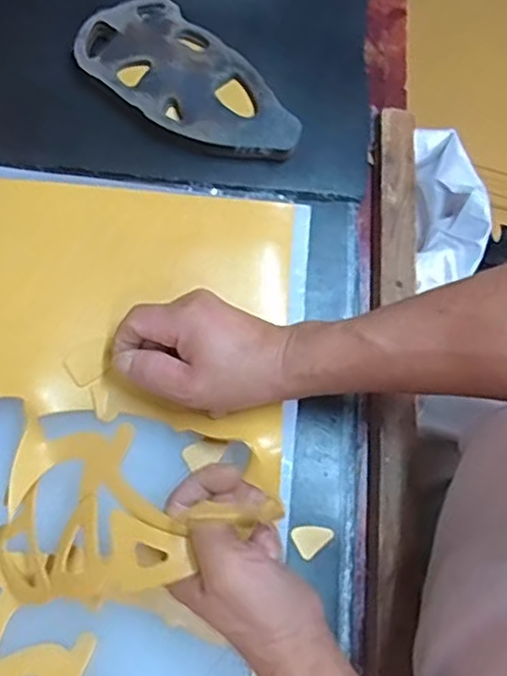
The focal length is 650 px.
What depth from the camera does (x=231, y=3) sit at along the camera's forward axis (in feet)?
2.110

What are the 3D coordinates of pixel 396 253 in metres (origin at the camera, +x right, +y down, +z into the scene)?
(0.124, -0.074, 0.566)

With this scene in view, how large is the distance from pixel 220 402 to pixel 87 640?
0.187 metres

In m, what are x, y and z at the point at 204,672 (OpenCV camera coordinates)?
(-0.035, 0.226, 0.467)

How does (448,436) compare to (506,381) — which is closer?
(506,381)

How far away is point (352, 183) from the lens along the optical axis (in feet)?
1.983

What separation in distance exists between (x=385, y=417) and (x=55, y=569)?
10.53 inches

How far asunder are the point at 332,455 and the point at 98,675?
0.753 feet

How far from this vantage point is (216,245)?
54.0cm

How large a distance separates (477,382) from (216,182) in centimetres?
30.2

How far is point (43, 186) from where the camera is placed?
0.537m

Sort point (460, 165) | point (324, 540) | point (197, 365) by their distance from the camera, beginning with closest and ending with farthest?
point (197, 365), point (324, 540), point (460, 165)

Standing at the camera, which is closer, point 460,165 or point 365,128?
point 365,128

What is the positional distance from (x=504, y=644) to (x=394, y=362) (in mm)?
158

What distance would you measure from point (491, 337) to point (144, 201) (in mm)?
305

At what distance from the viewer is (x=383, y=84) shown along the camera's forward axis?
0.642 meters

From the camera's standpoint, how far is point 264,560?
1.280 ft

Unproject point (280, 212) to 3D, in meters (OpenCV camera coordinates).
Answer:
(0.023, -0.108, 0.555)

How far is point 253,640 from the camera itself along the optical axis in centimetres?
38.7

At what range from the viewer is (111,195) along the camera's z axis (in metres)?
0.544

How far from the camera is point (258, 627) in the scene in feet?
1.250

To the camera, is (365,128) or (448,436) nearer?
(448,436)

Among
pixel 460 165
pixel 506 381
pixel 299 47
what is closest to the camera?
pixel 506 381
